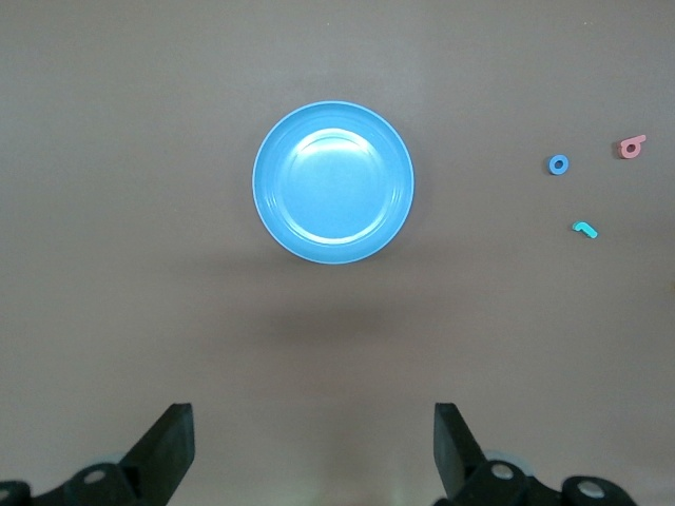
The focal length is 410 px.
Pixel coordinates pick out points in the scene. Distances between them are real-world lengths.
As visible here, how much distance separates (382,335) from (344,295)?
7.9 centimetres

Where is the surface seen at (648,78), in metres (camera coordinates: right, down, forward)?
(0.383, -0.223, 0.506)

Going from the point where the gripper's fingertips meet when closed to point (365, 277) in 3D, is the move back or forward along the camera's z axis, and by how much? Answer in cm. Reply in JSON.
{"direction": "forward", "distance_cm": 38.8}

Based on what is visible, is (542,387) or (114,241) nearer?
(114,241)

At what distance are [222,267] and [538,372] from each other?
0.473 meters

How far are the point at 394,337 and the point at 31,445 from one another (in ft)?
1.821

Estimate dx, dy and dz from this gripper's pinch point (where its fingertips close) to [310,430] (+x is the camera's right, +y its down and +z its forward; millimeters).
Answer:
(-34, 193, 436)

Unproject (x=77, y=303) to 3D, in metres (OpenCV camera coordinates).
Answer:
(-0.357, 0.062, 0.550)

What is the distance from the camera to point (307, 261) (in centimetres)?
54.5

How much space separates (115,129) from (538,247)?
1.860 ft

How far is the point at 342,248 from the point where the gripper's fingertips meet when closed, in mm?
369

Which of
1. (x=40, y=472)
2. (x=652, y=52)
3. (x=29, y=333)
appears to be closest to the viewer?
(x=652, y=52)

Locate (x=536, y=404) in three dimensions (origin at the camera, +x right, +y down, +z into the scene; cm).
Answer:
(28.9, 21.7, 60.1)

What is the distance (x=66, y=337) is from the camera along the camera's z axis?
56.0cm

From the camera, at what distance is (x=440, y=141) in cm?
51.6

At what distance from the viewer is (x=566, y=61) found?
499mm

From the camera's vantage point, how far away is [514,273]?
1.826ft

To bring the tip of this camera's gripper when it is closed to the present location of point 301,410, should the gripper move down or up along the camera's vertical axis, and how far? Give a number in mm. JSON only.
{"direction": "down", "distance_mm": 160}

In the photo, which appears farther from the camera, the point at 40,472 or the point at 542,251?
the point at 40,472

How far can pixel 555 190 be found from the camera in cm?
53.3

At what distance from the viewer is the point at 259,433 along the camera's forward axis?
600 mm

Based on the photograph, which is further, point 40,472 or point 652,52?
point 40,472

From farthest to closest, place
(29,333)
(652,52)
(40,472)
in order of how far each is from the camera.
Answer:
1. (40,472)
2. (29,333)
3. (652,52)

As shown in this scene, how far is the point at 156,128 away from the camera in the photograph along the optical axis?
504mm

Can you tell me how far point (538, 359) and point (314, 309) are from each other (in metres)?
0.330

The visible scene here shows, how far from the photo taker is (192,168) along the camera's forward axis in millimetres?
515

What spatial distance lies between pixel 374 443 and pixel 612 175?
497 mm
